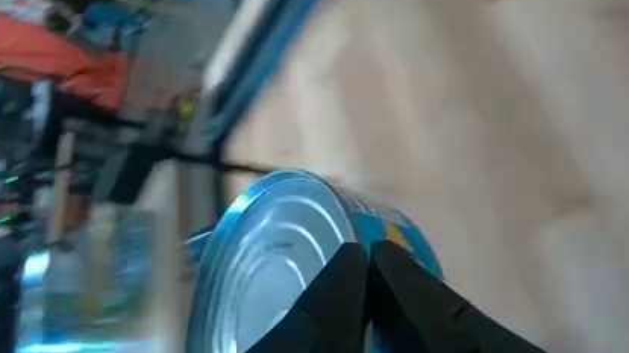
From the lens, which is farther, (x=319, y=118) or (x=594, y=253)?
(x=319, y=118)

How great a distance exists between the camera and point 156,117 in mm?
4528

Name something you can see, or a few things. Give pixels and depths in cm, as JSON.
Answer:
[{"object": "lifted tin", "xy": [278, 253], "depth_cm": 14.1}]

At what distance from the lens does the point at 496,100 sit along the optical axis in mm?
296

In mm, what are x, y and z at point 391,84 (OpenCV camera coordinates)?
(61, -73, 388)

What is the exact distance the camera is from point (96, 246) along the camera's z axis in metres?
0.339

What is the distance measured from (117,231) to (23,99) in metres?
4.289

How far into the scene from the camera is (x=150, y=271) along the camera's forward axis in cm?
33.4

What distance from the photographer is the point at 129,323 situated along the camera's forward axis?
36.3 cm

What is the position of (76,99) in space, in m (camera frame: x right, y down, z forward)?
(-2.008, -0.652, 4.176)

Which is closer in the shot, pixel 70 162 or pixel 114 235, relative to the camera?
pixel 114 235

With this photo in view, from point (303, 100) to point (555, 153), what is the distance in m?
0.297

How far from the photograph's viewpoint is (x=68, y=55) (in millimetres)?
4143

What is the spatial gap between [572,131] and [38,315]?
393 mm

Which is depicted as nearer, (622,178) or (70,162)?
(622,178)

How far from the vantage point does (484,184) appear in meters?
0.293

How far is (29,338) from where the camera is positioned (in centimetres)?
38.3

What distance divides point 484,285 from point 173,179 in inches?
8.79
